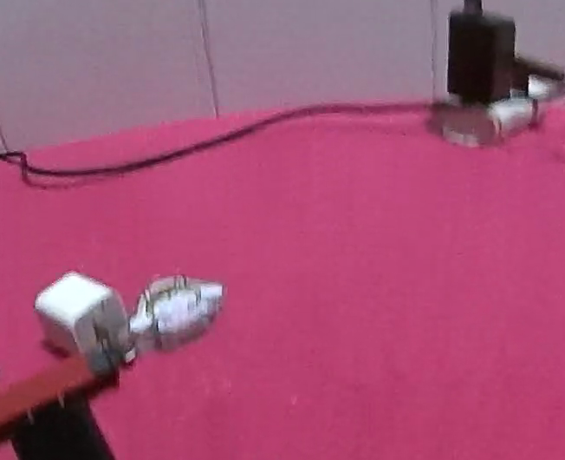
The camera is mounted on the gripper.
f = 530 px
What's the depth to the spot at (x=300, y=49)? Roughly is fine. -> The distance between the lens and the spot at (x=300, y=49) is 17 in.
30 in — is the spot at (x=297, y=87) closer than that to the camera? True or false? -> true
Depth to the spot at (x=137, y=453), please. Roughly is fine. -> The distance between the lens and the spot at (x=137, y=453) is 6 in.
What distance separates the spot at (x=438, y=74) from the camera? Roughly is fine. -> The distance between the lens and the spot at (x=438, y=74) is 18 in.
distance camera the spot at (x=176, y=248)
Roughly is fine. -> The camera sees the spot at (x=176, y=248) at a depth of 11 in.
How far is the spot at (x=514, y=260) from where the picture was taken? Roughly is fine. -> The scene depth at the spot at (x=514, y=260) is 10 in.
